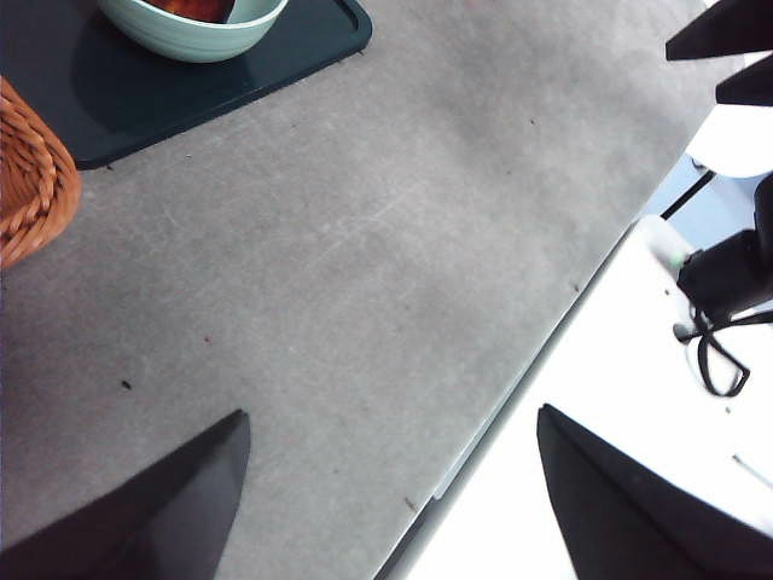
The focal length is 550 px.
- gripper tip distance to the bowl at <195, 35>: 27.1 cm.
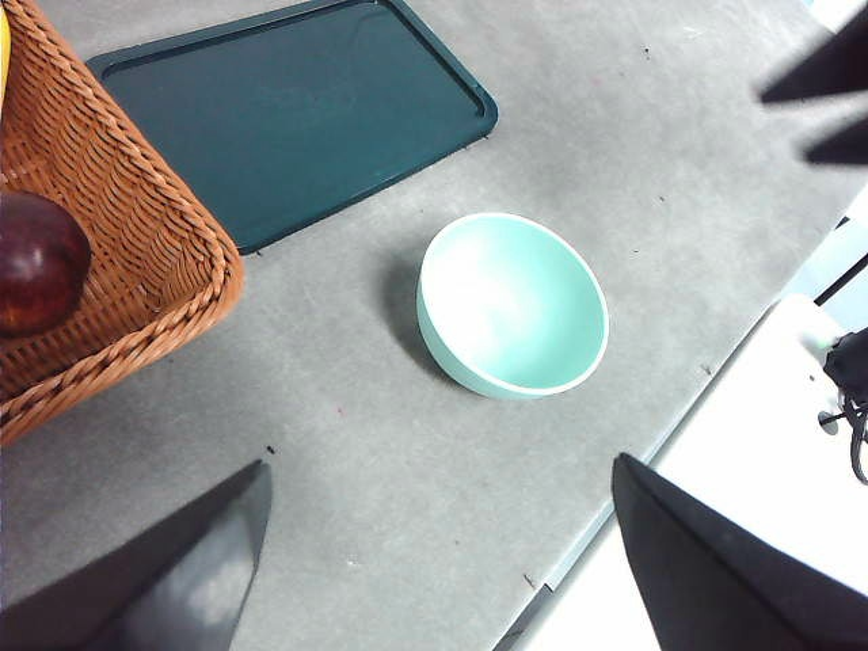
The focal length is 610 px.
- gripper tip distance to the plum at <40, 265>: 23.5 cm.
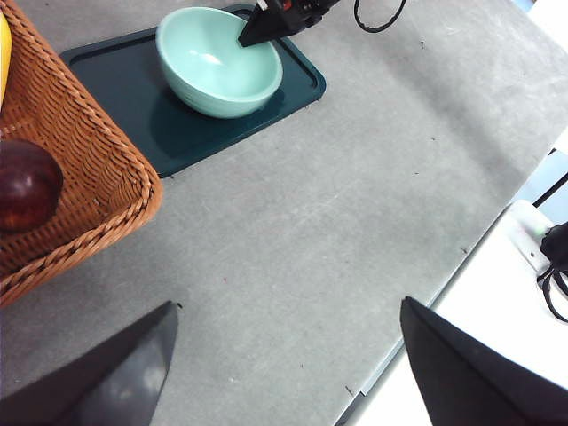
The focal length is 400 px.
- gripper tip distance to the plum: 23.5 cm.
